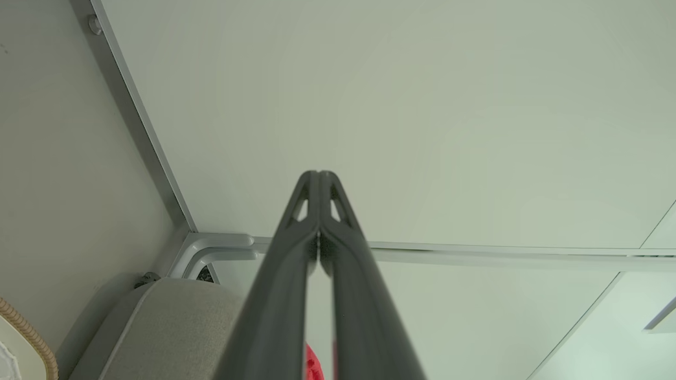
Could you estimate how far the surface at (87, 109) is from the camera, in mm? Maybe 534 mm.
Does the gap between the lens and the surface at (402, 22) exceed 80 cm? No
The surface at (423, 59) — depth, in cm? Depth: 50.1 cm.
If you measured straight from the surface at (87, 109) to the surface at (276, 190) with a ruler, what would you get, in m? My estimate is 0.406 m.
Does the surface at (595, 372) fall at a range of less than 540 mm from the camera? No
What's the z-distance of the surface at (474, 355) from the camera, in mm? 1111 mm or so.
